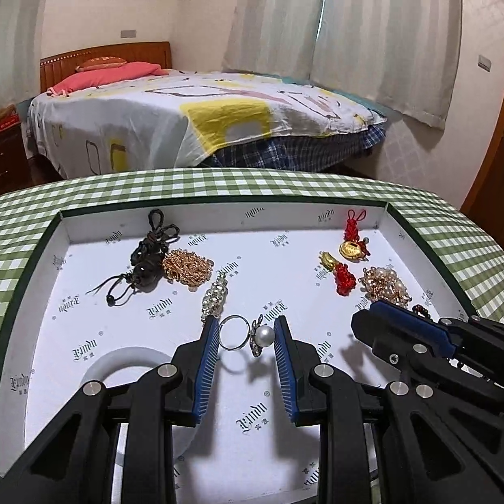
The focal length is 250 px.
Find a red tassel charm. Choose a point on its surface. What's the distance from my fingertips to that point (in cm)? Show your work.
Where the fingertips would meet: at (246, 327), depth ≈ 13.1 cm
Red tassel charm: at (344, 279), depth ≈ 18.5 cm
Ahead = object depth - fingertip depth = 18.5 - 13.1 = 5.4 cm
Right of the fingertips ≈ 7.7 cm
Down from the fingertips ≈ -2.1 cm
Total distance = sqrt(ahead^2 + right^2 + down^2) = sqrt(5.4^2 + 7.7^2 + (-2.1)^2) = 9.6 cm
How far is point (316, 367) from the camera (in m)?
0.079
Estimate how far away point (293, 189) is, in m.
0.338
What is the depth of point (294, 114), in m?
0.543
